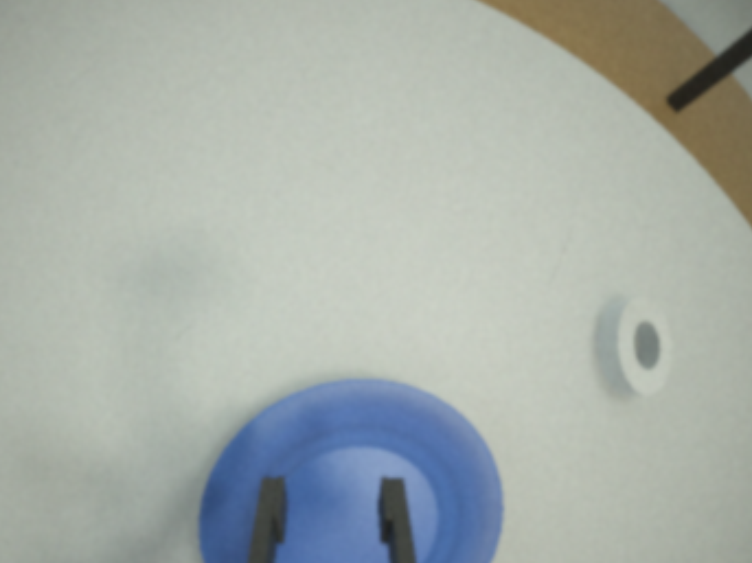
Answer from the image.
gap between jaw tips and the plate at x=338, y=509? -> 2.9 inches
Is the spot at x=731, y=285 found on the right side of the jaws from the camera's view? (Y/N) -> Y
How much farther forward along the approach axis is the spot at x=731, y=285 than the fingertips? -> 6.3 inches
